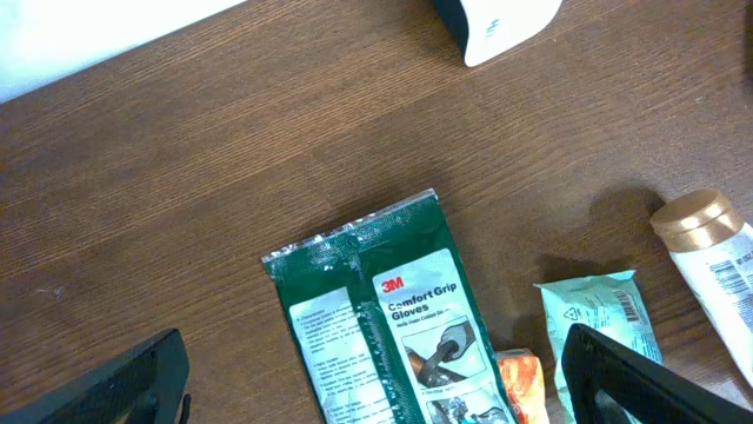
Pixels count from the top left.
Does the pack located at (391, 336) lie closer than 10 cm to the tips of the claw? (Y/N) N.
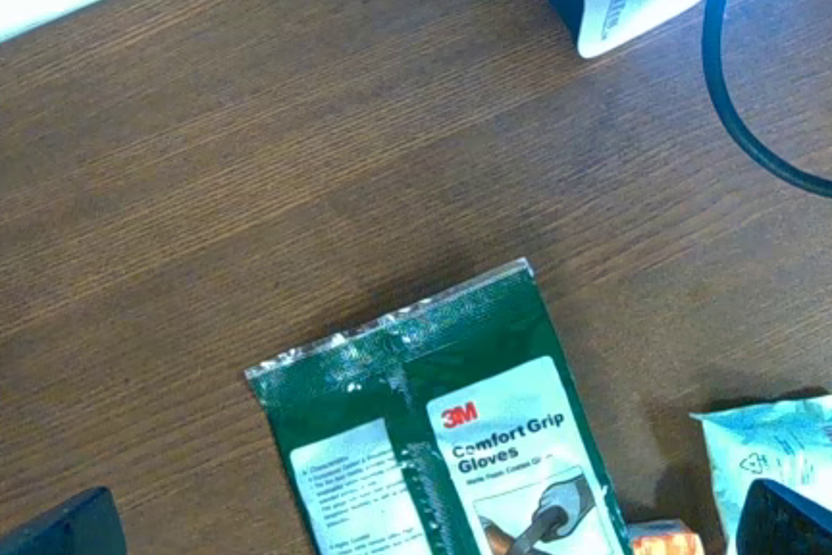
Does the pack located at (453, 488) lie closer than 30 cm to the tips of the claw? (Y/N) Y.
